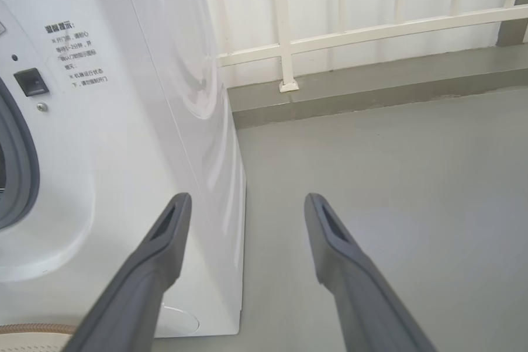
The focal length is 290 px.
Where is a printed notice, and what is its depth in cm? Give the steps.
Location: (76, 57)
Opposite edges: (63, 21), (87, 85)
Size in pixels = √((87 - 63)² + (85 - 21)²) = 68 px
True size ≈ 4.5 cm
Depth = focal length × true size / size in pixels = 290 × 4.5 / 68 = 19.2 cm
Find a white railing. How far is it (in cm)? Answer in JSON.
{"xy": [318, 45], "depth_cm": 94.9}
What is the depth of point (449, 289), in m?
0.457
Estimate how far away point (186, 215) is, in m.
0.096
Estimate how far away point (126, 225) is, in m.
0.307
